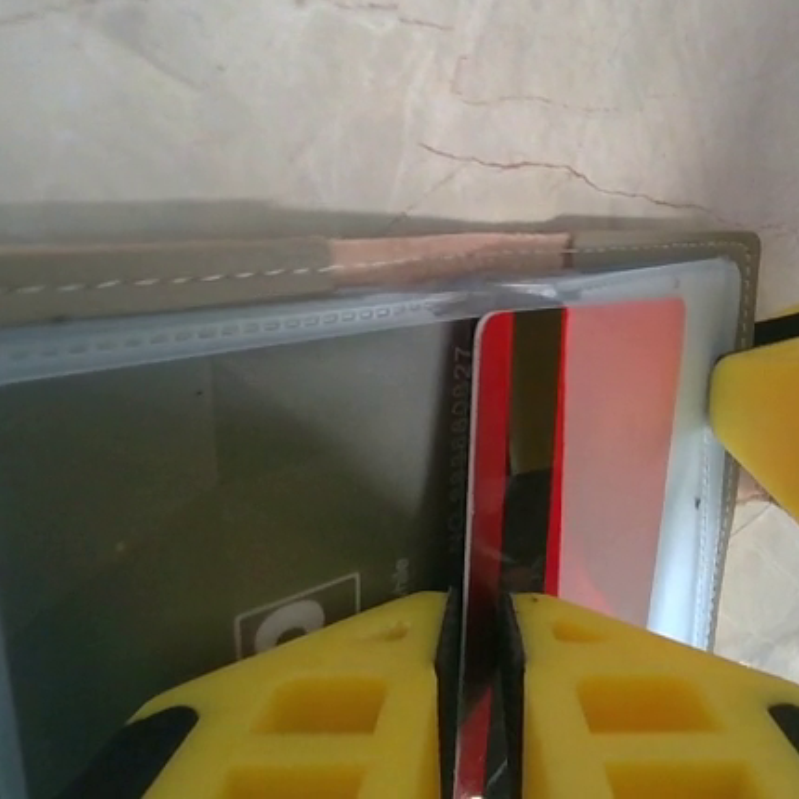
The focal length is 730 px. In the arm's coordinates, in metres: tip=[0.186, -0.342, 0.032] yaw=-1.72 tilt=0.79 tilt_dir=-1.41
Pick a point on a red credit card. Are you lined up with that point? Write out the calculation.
Red credit card: pixel (617, 446)
Where the gripper would land, going straight down: (461, 618)
Gap right in the picture ≈ 0.036 m
Gap up in the picture ≈ 0.014 m
Picture right, in the arm's axes = (cos(yaw), sin(yaw)) = (cos(-1.72), sin(-1.72)) = (-0.149, -0.989)
Picture up, in the arm's axes = (-sin(yaw), cos(yaw)) = (0.989, -0.149)
Move = gap right × picture right + gap up × picture up = 0.036 × (-0.149, -0.989) + 0.014 × (0.989, -0.149) = (0.008, -0.038) m
Target = tip + move = (0.186, -0.342) + (0.008, -0.038) = (0.194, -0.380) m
Distance to move = √(0.008² + (-0.038)²) = 0.039 m
Lined up (within 0.02 m)? 0.039 ≥ 0.02, so no
